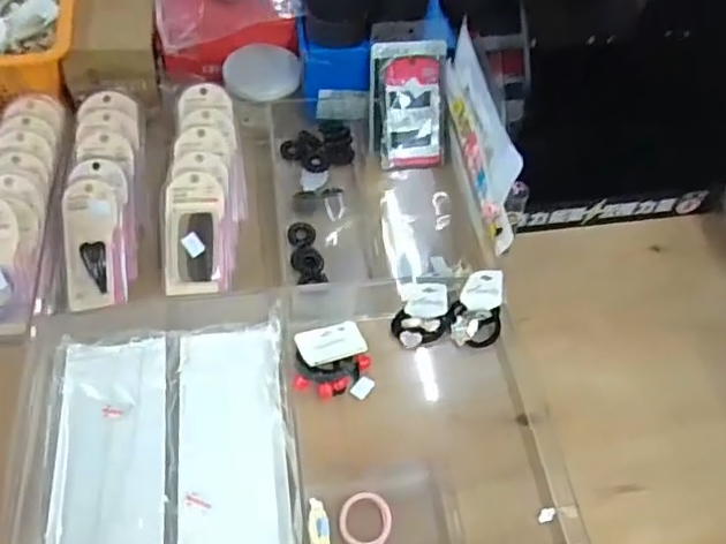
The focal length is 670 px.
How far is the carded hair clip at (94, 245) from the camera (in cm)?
71.1
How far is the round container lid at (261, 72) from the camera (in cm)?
85.6
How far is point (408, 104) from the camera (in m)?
0.826
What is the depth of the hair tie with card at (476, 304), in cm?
71.4
